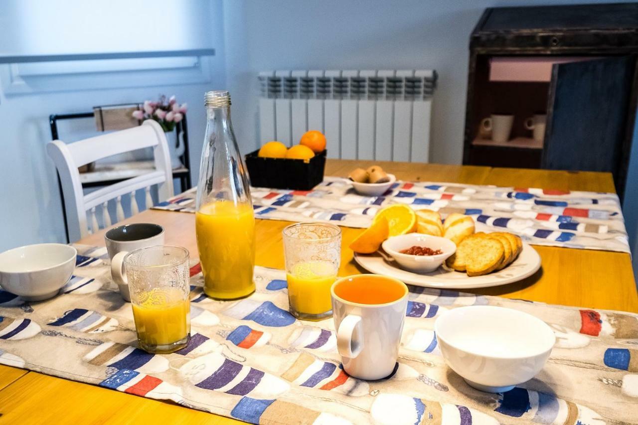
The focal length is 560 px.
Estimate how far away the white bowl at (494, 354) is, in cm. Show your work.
Opposite edges: (437, 342), (555, 342)
Real span ≈ 14.1 cm
Span in pixels = 555 − 437 = 118 px
Depth = focal length × real span ÷ span in pixels = 560 × 14.1 ÷ 118 = 66.9 cm
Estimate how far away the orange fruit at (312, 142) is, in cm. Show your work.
Opposite edges: (299, 141), (326, 141)
Real span ≈ 7.7 cm
Span in pixels = 326 − 299 = 27 px
Depth = focal length × real span ÷ span in pixels = 560 × 7.7 ÷ 27 = 159.7 cm
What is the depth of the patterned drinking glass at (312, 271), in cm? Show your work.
Opposite edges: (312, 222), (312, 319)
Real span ≈ 14.1 cm
Span in pixels = 319 − 222 = 97 px
Depth = focal length × real span ÷ span in pixels = 560 × 14.1 ÷ 97 = 81.4 cm
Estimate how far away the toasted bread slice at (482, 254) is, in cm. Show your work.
Opposite edges: (466, 256), (504, 256)
Real span ≈ 6.4 cm
Span in pixels = 504 − 466 = 38 px
Depth = focal length × real span ÷ span in pixels = 560 × 6.4 ÷ 38 = 94.3 cm
